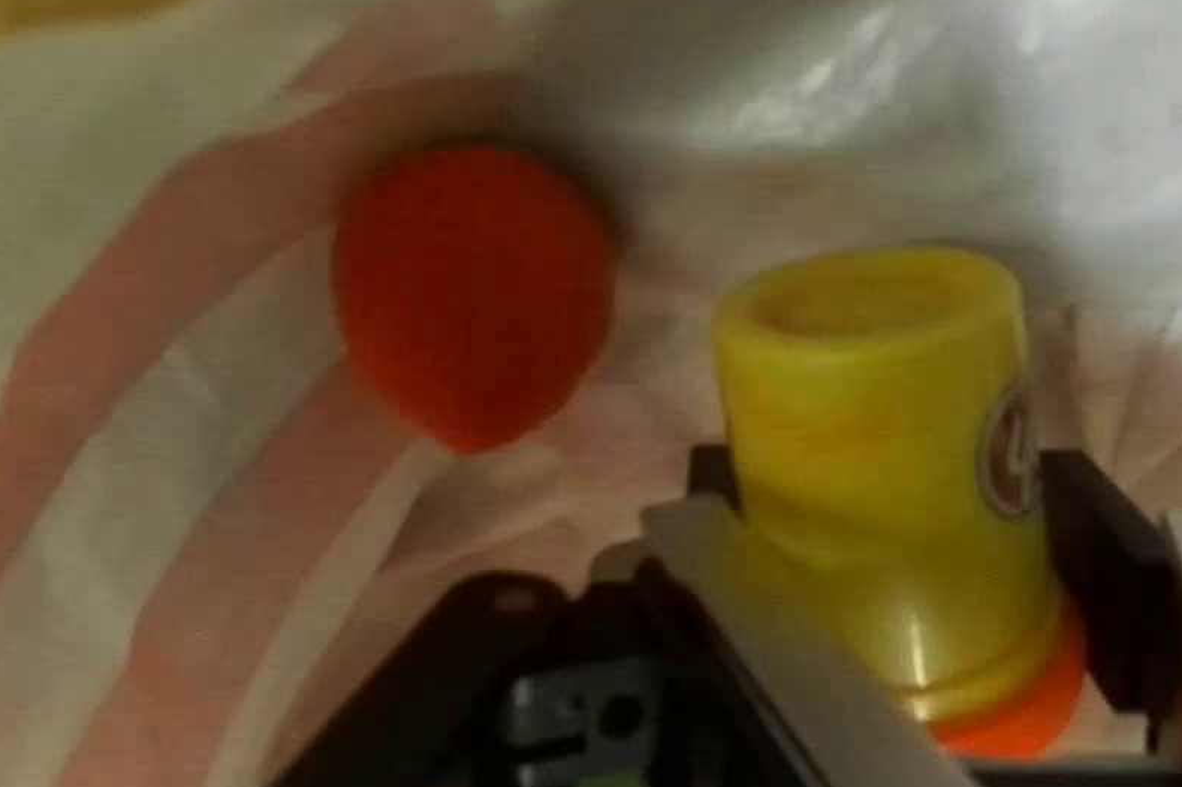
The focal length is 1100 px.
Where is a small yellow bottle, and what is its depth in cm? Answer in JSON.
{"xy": [874, 416], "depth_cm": 12.5}
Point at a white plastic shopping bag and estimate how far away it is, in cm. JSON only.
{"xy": [1151, 87], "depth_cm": 16.6}
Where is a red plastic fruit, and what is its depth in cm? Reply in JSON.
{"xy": [475, 295], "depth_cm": 16.5}
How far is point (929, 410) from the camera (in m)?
0.126
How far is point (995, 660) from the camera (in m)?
0.132
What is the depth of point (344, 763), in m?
0.088
